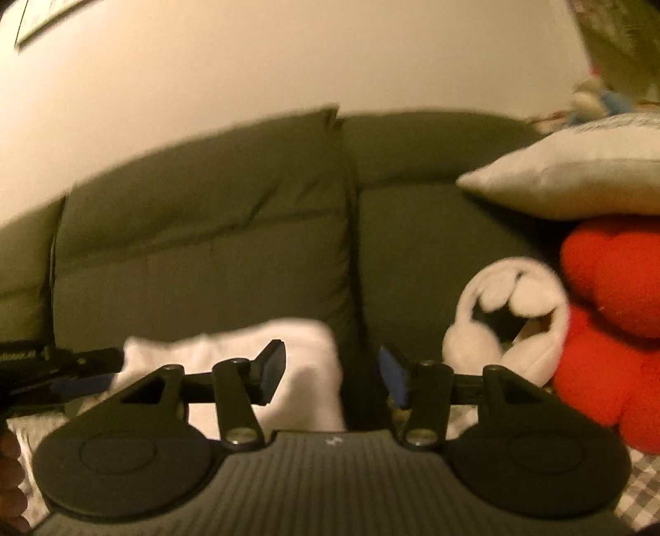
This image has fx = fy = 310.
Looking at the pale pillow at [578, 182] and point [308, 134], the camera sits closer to the pale pillow at [578, 182].
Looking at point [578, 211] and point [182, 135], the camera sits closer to point [578, 211].
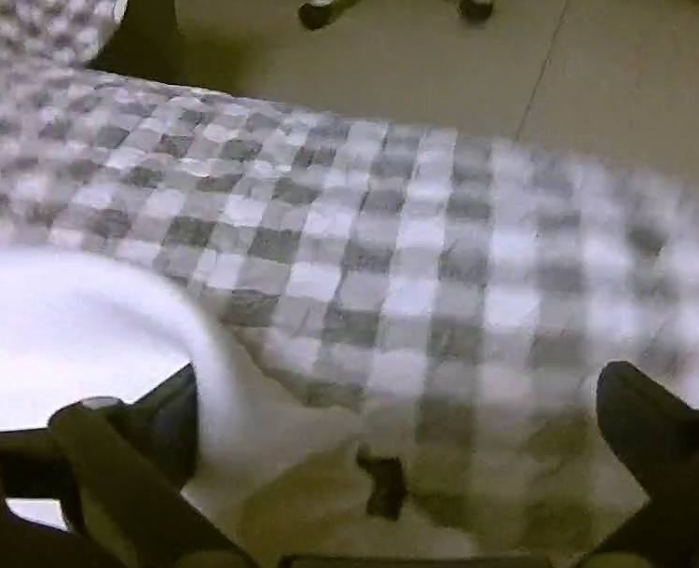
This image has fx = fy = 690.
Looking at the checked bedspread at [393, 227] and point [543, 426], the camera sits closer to point [543, 426].
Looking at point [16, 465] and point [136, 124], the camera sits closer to point [16, 465].
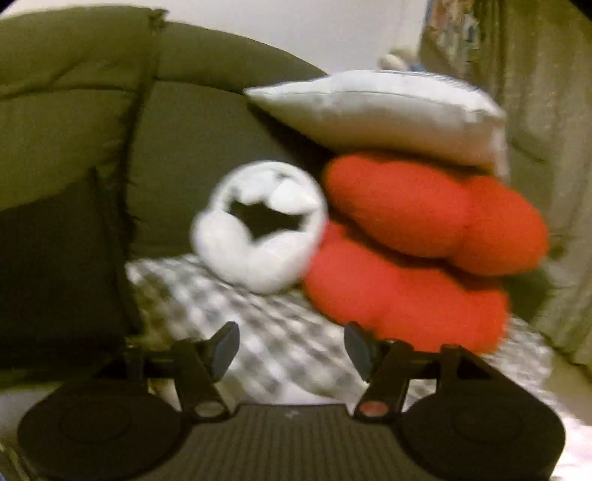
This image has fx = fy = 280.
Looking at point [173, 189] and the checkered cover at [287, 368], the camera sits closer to the checkered cover at [287, 368].
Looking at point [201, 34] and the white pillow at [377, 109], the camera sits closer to the white pillow at [377, 109].
